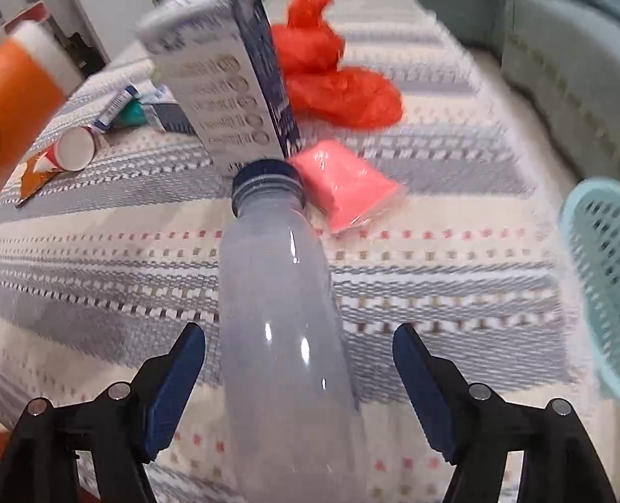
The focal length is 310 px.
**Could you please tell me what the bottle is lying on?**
A striped woven cloth

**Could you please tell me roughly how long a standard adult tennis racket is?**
About 69 centimetres

**which one is more distant the pink packet near (348, 187) or the cloudy plastic bottle near (282, 328)
Answer in JSON.**
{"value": "pink packet"}

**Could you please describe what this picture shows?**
A gripper's two dark fingers are on either side of a cloudy bottle with a dark cap, which lies on a striped woven cloth with a carton, a pink packet, a crumpled red bag and other items.

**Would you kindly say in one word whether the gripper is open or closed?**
Open

